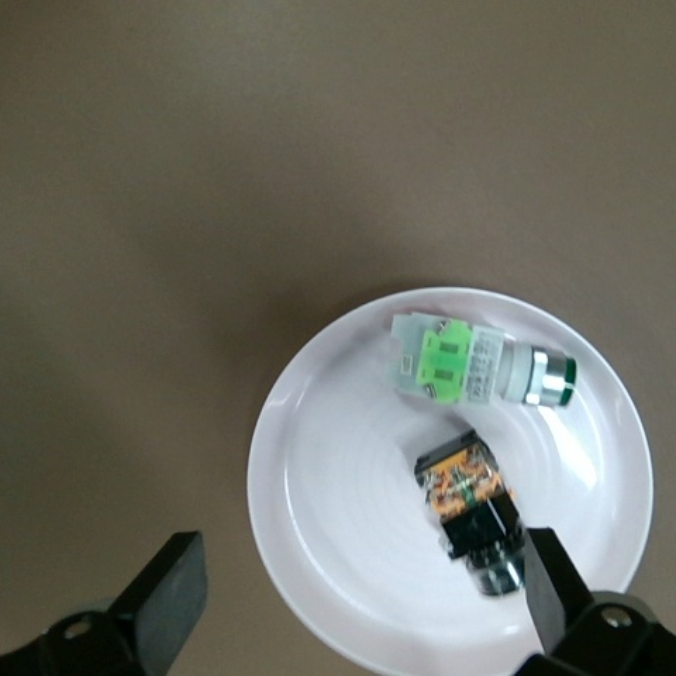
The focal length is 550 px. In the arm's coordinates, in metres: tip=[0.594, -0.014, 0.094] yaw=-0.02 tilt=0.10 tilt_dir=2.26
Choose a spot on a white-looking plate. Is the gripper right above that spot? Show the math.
White-looking plate: at (341, 480)
Going straight down, the gripper lands at: (388, 456)
Gap right in the image ≈ -0.023 m
Gap up in the image ≈ -0.011 m
Image right, in the arm's axes = (cos(yaw), sin(yaw)) = (cos(-0.02), sin(-0.02)) = (1.000, -0.020)
Image up, in the arm's axes = (-sin(yaw), cos(yaw)) = (0.020, 1.000)
Move = gap right · image right + gap up · image up = -0.023 · (1.000, -0.020) + (-0.011) · (0.020, 1.000) = (-0.023, -0.011) m
Target = tip + move = (0.594, -0.014) + (-0.023, -0.011) = (0.571, -0.025) m
Length of the move = √((-0.023)² + (-0.011)²) = 0.025 m
Lined up (within 0.02 m)? 0.025 ≥ 0.02, so no
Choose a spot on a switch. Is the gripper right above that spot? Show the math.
Switch: at (469, 506)
Going straight down, the gripper lands at: (388, 456)
Gap right in the image ≈ 0.036 m
Gap up in the image ≈ -0.016 m
Image right, in the arm's axes = (cos(yaw), sin(yaw)) = (cos(-0.02), sin(-0.02)) = (1.000, -0.020)
Image up, in the arm's axes = (-sin(yaw), cos(yaw)) = (0.020, 1.000)
Move = gap right · image right + gap up · image up = 0.036 · (1.000, -0.020) + (-0.016) · (0.020, 1.000) = (0.036, -0.017) m
Target = tip + move = (0.594, -0.014) + (0.036, -0.017) = (0.630, -0.031) m
Length of the move = √(0.036² + (-0.017)²) = 0.040 m
Lined up (within 0.02 m)? 0.040 ≥ 0.02, so no
